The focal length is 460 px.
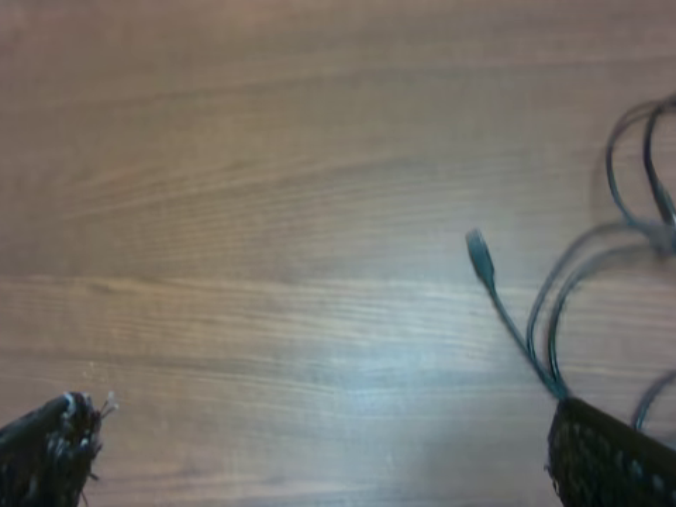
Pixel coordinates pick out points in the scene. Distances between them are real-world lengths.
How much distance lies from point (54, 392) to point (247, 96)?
0.349 meters

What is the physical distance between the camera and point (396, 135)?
432mm

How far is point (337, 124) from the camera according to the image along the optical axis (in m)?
0.448

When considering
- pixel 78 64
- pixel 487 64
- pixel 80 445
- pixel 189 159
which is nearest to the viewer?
pixel 80 445

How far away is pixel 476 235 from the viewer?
0.390m

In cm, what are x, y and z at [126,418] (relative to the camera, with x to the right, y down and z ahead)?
(-19.0, 14.8, 40.5)

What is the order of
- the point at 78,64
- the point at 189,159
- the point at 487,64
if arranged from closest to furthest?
the point at 487,64 < the point at 189,159 < the point at 78,64

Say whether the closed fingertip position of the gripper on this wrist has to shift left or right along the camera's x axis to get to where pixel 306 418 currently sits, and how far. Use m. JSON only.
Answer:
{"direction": "left", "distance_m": 0.024}

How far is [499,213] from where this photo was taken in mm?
392

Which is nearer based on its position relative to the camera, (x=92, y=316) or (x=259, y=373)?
(x=259, y=373)

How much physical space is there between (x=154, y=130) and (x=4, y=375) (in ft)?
0.950

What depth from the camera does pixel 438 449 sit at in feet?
1.147

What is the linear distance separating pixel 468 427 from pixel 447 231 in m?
0.159

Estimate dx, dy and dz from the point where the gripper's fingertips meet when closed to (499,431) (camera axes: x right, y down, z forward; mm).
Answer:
(123, 100, 251)

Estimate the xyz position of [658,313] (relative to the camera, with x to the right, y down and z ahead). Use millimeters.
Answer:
(242, 45, 346)

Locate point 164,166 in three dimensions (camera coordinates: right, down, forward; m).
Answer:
(-0.182, -0.091, 0.474)

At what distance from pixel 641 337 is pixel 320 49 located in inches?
15.50

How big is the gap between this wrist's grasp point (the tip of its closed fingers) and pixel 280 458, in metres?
0.309

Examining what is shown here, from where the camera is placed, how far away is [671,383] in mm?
332

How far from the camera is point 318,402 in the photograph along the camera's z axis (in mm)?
377

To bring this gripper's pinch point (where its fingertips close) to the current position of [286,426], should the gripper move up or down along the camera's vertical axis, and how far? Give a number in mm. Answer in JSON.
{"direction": "down", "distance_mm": 108}

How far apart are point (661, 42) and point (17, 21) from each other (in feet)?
2.435

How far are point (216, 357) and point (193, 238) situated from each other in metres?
0.118

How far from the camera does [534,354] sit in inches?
13.94

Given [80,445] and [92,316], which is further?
[92,316]

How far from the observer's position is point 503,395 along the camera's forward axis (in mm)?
352

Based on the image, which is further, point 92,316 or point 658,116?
point 92,316
